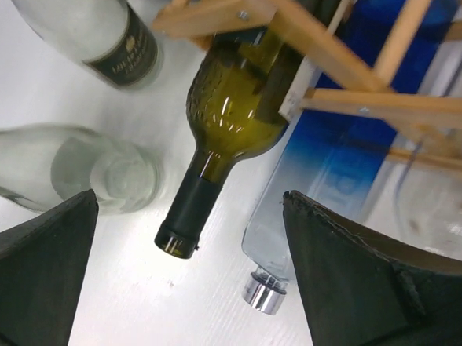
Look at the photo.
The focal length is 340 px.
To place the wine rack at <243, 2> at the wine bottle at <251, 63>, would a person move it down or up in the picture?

Down

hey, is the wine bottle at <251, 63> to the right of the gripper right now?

Yes

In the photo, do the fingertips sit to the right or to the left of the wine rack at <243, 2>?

Left

